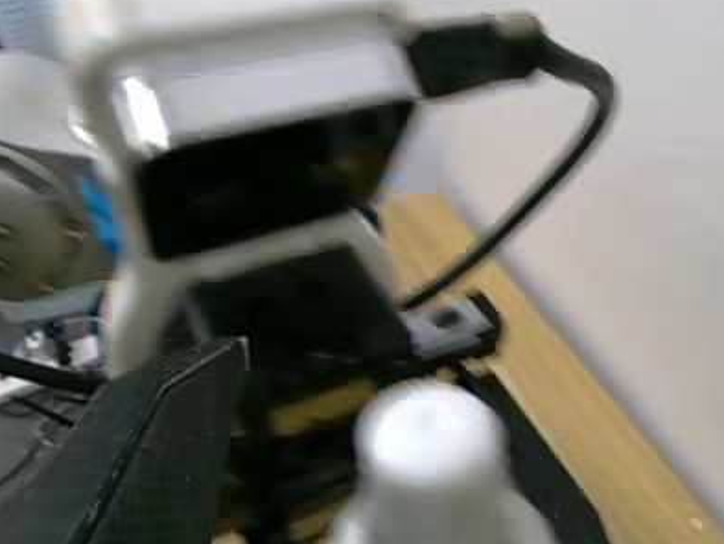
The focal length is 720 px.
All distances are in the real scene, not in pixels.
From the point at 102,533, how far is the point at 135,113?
0.056 m

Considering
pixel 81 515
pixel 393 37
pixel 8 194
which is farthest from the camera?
pixel 8 194

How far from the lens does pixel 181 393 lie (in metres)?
0.082

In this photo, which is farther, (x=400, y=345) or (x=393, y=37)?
(x=400, y=345)

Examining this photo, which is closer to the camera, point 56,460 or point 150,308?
point 56,460

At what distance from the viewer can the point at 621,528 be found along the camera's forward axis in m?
0.353

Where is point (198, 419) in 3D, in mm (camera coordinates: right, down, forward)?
(-19, 17, 86)

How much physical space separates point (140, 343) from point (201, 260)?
0.024m

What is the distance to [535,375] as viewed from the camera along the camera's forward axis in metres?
0.454

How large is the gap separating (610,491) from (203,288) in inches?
12.11

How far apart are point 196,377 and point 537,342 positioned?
41.9 cm

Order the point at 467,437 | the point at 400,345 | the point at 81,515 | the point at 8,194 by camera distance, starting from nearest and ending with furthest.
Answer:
the point at 81,515 < the point at 467,437 < the point at 400,345 < the point at 8,194

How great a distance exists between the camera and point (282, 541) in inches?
6.45

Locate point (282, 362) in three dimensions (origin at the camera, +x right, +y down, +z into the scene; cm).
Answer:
(-1.4, 1.7, 13.3)

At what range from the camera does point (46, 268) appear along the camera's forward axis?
0.746 ft

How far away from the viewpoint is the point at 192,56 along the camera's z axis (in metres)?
0.102

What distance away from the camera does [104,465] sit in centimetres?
6.9

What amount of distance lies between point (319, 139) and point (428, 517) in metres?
0.056

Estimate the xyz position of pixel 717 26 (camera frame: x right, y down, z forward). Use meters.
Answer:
(0.137, -0.094, 0.263)

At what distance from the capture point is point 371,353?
0.136 metres

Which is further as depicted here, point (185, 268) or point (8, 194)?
point (8, 194)

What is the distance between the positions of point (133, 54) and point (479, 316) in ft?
0.320

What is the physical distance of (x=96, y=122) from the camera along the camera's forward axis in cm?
10.5
